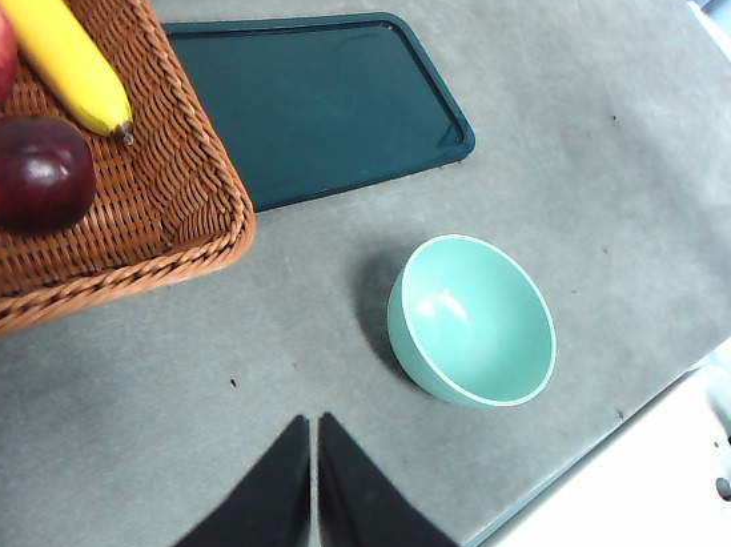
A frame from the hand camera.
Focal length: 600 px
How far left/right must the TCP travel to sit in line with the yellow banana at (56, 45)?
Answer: 6.0 inches left
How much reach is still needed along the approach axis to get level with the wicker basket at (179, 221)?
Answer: 10.2 inches
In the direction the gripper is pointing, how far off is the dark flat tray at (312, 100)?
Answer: 16.0 inches
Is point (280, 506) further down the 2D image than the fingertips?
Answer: yes
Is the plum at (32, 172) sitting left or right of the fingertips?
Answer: left
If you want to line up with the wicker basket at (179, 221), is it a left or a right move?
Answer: left
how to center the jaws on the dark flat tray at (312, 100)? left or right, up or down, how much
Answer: 0.1 inches left, 1.6 inches up
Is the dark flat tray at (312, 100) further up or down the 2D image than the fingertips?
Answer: up
